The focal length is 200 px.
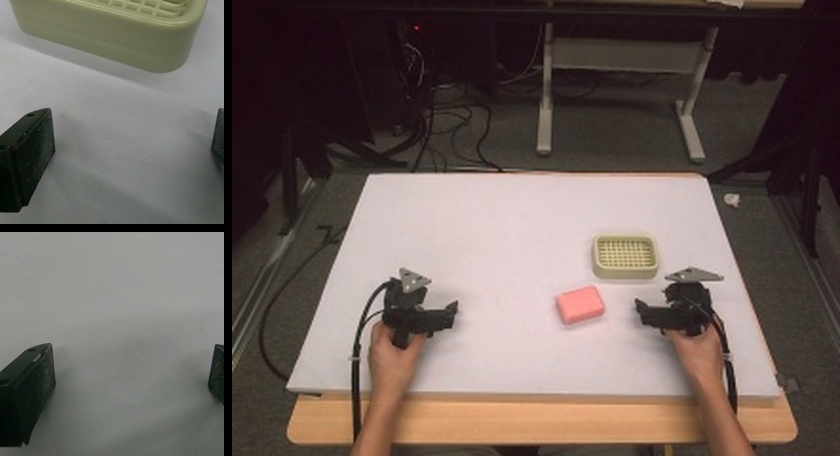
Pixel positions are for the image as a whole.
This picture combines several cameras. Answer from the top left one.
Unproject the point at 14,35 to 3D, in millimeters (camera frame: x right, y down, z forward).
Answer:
(-67, -53, 140)

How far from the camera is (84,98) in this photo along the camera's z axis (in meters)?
0.12

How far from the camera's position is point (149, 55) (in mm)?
114

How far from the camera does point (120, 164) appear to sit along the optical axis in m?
0.10

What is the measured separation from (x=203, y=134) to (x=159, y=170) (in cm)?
3.1

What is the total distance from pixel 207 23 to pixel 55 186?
14.5 centimetres

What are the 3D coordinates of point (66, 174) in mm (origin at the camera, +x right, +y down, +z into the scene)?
(-22, 30, 97)

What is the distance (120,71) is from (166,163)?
60 mm

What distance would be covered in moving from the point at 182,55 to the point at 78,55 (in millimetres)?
64

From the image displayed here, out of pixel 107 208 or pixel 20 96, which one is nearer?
pixel 107 208

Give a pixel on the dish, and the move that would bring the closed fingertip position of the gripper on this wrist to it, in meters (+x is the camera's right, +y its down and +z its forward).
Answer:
[115, 28], offset (-0.009, -0.053, -0.004)

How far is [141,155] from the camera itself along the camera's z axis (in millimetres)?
101

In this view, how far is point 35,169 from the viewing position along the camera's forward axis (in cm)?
7.4

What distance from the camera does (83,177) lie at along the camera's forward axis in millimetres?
96

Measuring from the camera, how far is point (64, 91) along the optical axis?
0.12m

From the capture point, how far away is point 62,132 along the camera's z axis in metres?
0.11

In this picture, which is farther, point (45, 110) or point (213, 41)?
point (213, 41)

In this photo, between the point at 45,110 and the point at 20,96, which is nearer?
the point at 45,110
